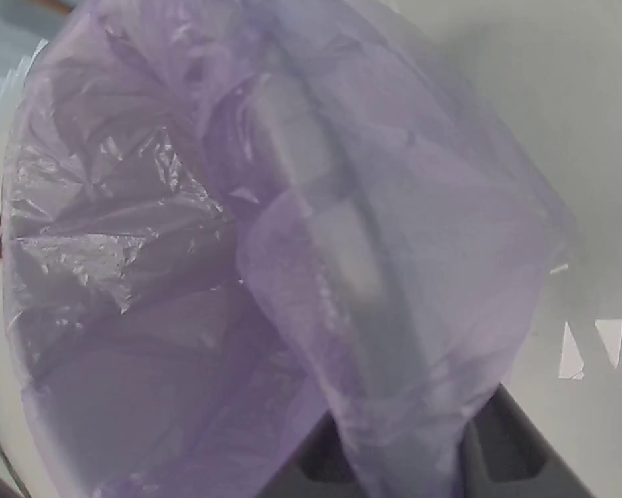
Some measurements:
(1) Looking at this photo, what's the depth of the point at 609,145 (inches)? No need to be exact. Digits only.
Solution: 8
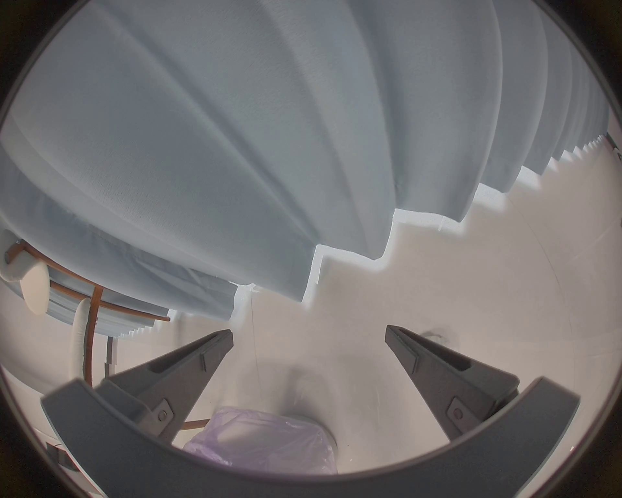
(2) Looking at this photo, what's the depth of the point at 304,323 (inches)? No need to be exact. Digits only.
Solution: 15
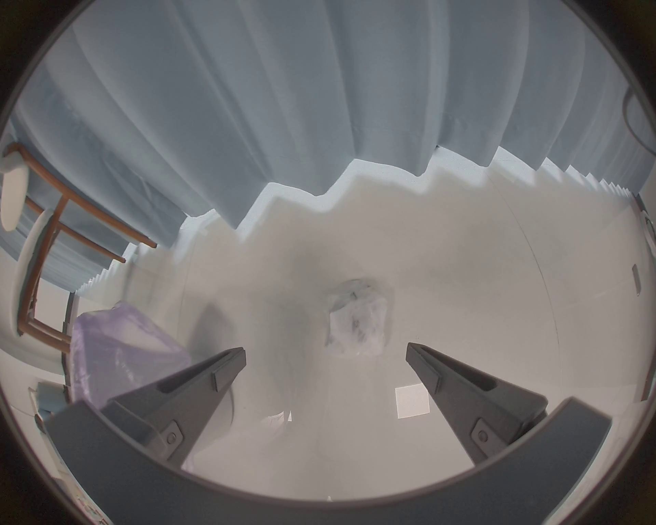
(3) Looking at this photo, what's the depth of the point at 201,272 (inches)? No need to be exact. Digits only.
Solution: 15
